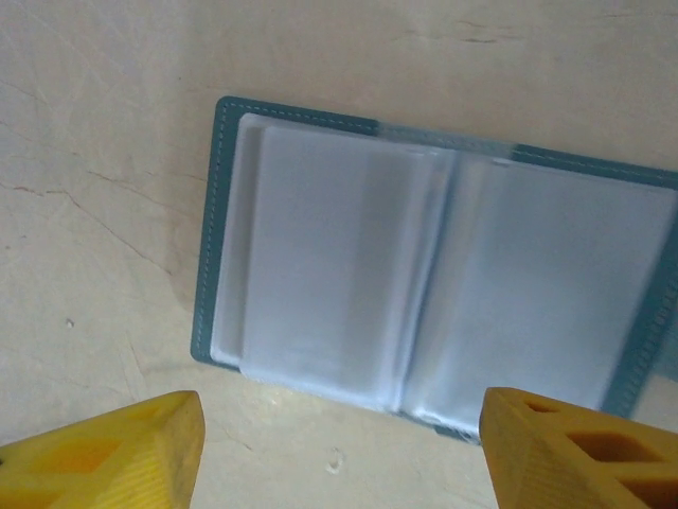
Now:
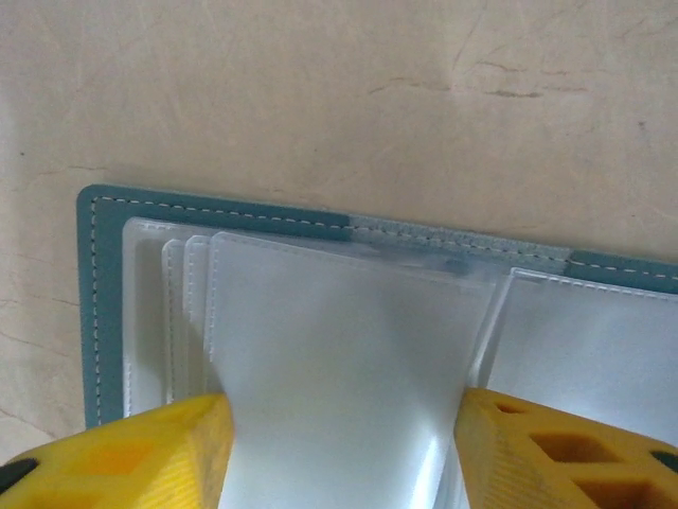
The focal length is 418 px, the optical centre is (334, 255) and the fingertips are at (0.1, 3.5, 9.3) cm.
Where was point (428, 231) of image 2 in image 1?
[425, 131]
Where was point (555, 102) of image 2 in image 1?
[505, 45]
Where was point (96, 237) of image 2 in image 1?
[224, 129]
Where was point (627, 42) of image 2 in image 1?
[549, 9]
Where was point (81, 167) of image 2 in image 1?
[214, 87]
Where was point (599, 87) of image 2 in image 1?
[532, 36]
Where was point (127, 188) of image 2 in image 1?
[244, 98]
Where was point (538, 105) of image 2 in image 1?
[494, 47]
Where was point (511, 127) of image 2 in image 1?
[477, 61]
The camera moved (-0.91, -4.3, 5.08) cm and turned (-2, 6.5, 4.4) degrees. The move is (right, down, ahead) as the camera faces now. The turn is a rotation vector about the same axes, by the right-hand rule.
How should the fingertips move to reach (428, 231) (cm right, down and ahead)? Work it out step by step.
In image 1: (425, 131)
Lens distortion: small
Without the rotation = (425, 131) rotated by (2, -6.5, -4.4) degrees = (367, 112)
Parallax in y = 112 - 231 = -119 px
Pixels from centre = 112 - 255 = -143 px
Depth = (focal length * move down - pixels from centre * move ahead) / parallax = (418 * (-4.3) - (-143) * 5.08) / (-119) = (-1797.4 - (-726.44)) / (-119) = -1070.96 / (-119) = 9.0 cm
Right of the camera = (x - centre x) * depth / focal length = (428 - 334) * 9.0 / 418 = 2.0 cm
Down from the camera = (y - centre y) * depth / focal length = (231 - 255) * 9.0 / 418 = -0.5 cm
Offset = (right, down, depth) - fingertips = (2.0, -0.5, 9.0) - (0.1, 3.5, 9.3) = (1.9, -4.0, -0.3) cm
Between the fingers? no
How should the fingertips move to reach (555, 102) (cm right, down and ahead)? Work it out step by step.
In image 1: (505, 45)
Lens distortion: small
Without the rotation = (505, 45) rotated by (2, -6.5, -4.4) degrees = (438, 24)
Parallax in x = 438 - 555 = -117 px
Pixels from centre = 438 - 334 = 104 px
Depth = (focal length * move right - pixels from centre * move ahead) / parallax = (418 * (-0.91) - 104 * 5.08) / (-117) = (-380.38 - 528.32) / (-117) = -908.7 / (-117) = 7.8 cm
Right of the camera = (x - centre x) * depth / focal length = (555 - 334) * 7.8 / 418 = 4.1 cm
Down from the camera = (y - centre y) * depth / focal length = (102 - 255) * 7.8 / 418 = -2.9 cm
Offset = (right, down, depth) - fingertips = (4.1, -2.9, 7.8) - (0.1, 3.5, 9.3) = (4.0, -6.4, -1.5) cm
Between the fingers? no
